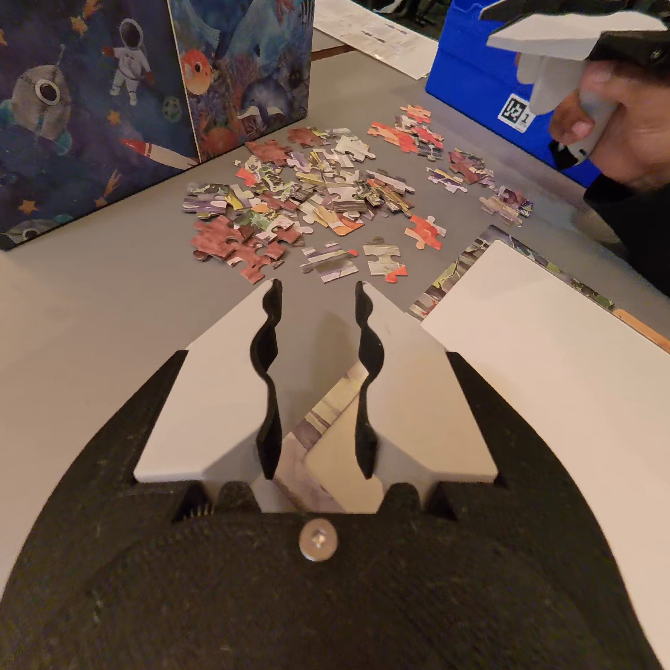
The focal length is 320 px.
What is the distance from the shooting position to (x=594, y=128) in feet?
0.887

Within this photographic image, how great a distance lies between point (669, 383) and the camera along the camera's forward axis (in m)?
0.259

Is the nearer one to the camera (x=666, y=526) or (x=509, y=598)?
(x=509, y=598)

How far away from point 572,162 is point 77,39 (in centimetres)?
38.8

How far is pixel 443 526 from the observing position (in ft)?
0.179

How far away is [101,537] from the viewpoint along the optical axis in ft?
0.178

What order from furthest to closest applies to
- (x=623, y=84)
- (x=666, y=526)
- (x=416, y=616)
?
(x=623, y=84)
(x=666, y=526)
(x=416, y=616)

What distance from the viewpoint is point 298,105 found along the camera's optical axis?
1.052ft

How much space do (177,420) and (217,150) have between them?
27.3 cm

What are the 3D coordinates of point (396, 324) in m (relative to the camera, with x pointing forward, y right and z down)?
(0.107, 0.020, -0.004)

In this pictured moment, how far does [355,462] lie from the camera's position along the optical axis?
172 mm

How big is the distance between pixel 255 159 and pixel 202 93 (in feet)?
0.205

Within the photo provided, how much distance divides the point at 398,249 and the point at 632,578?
0.776 ft

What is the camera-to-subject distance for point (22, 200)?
0.175 meters

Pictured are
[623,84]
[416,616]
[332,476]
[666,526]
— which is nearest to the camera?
[416,616]

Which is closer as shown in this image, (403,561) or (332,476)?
(403,561)

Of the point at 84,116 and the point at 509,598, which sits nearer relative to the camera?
the point at 509,598

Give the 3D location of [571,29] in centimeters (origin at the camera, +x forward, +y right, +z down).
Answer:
(20.3, 15.1, -19.6)

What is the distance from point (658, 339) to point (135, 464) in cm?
38.1

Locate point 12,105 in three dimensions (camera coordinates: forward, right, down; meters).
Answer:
(0.151, -0.163, -0.116)

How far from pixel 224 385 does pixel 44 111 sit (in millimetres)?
201

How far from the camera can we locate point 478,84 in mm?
411

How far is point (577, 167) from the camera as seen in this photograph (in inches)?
15.66
